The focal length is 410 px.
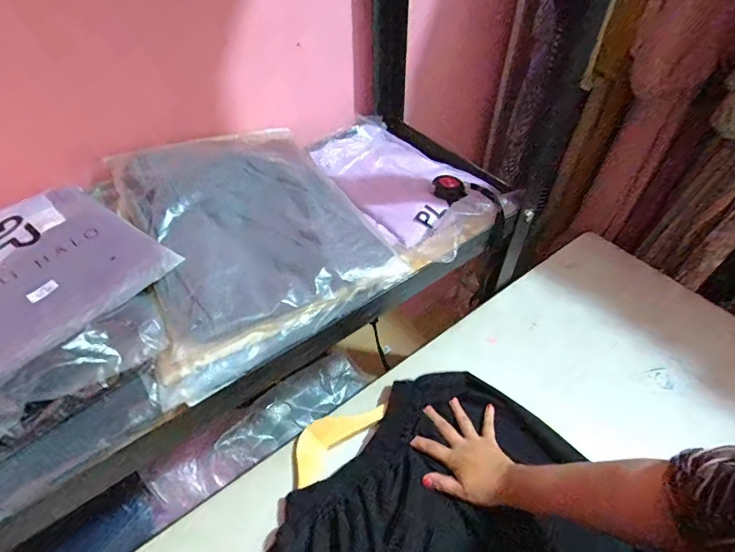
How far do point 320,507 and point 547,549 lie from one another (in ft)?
0.932

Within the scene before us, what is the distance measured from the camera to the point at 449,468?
1.932 feet

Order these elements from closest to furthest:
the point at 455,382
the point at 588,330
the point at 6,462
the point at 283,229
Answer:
1. the point at 6,462
2. the point at 283,229
3. the point at 455,382
4. the point at 588,330

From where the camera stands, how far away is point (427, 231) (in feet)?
2.177

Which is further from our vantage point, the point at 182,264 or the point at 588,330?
the point at 588,330

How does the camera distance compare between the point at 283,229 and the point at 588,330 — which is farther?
the point at 588,330

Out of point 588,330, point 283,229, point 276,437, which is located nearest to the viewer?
point 283,229

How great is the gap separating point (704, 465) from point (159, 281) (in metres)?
0.590

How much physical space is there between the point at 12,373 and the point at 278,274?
11.00 inches

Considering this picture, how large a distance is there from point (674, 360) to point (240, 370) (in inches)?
28.06

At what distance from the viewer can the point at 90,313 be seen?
1.493 feet

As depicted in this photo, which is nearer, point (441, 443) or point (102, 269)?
point (102, 269)

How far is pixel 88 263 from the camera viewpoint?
484 millimetres

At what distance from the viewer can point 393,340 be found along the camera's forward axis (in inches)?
46.89

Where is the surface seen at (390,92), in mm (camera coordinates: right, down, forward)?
(46, -368, 825)

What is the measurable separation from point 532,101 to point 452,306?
536mm

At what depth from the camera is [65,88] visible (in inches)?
24.99

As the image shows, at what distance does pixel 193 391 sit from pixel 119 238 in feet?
0.706

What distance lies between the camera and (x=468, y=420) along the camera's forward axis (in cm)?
63.2

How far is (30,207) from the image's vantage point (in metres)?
0.552

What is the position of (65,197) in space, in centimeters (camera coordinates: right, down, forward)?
(-41.9, -10.9, 57.0)

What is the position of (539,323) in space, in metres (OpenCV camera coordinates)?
(0.319, 0.088, 0.763)

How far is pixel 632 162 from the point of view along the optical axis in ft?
2.641
